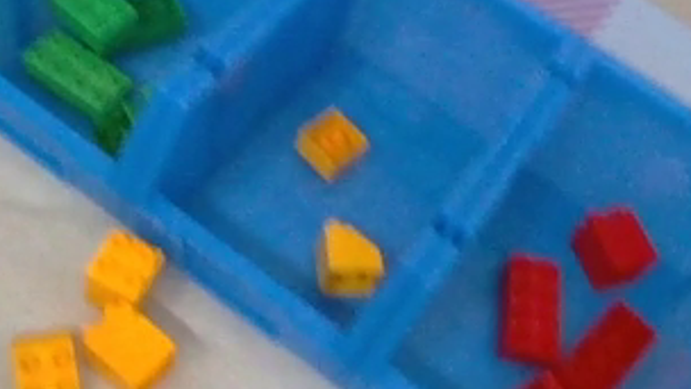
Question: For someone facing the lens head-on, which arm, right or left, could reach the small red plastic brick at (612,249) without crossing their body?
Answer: left

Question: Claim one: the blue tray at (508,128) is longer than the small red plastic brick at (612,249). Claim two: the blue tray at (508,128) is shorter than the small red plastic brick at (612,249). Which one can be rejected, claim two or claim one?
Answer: claim two

